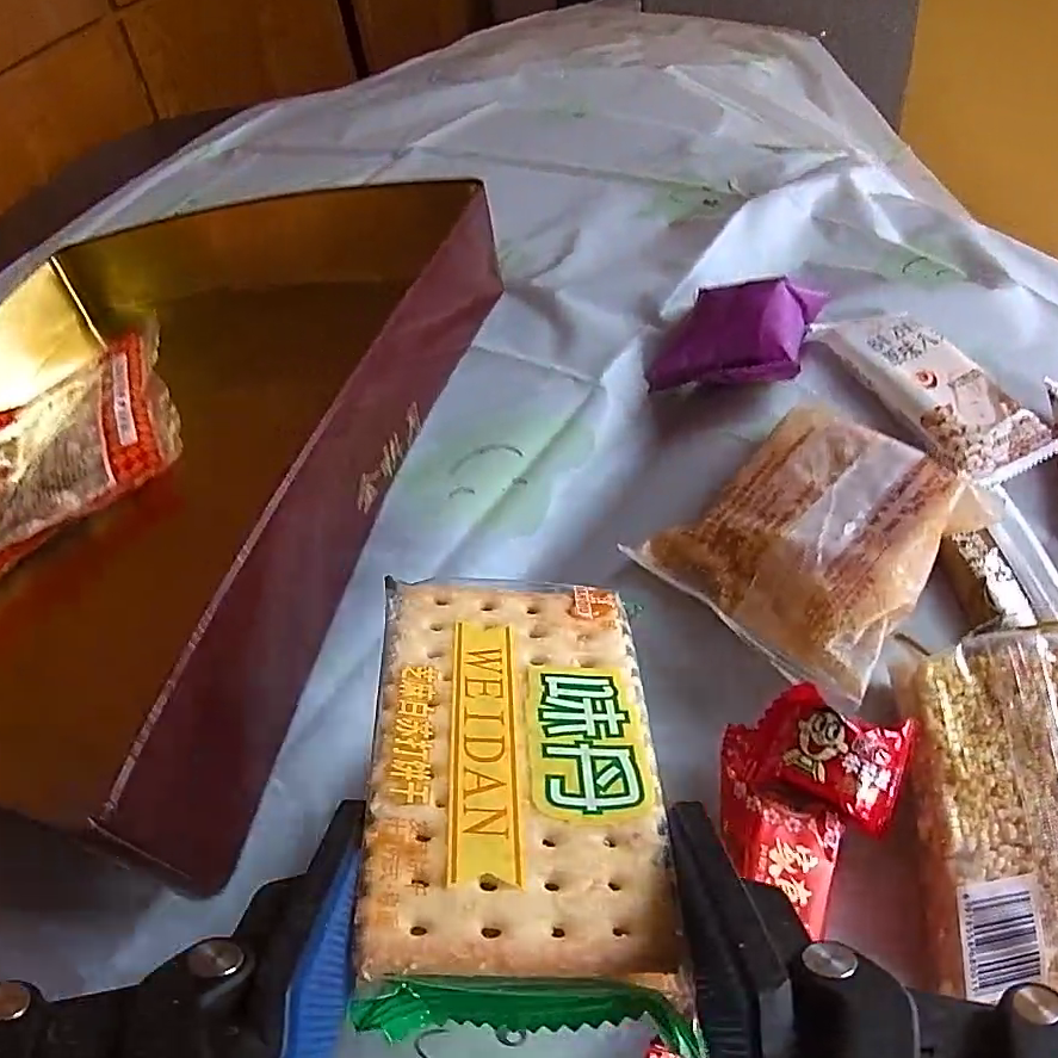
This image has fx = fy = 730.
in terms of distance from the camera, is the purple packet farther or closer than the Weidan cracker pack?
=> farther
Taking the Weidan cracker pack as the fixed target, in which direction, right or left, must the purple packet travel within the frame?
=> left
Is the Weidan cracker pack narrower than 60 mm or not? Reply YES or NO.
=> YES
